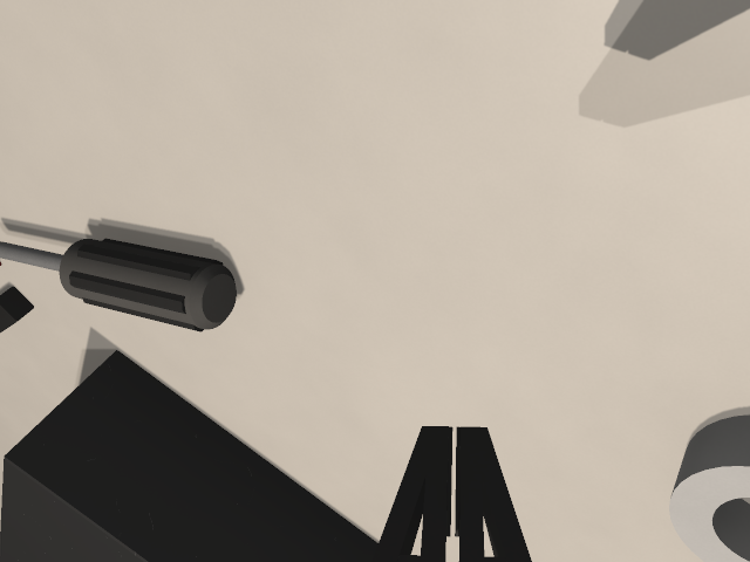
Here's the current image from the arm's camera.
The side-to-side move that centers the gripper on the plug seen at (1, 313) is 215mm to the left.
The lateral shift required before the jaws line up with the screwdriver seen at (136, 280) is 115mm to the left.
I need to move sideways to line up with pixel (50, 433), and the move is 173mm to the left.
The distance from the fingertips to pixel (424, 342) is 143mm.
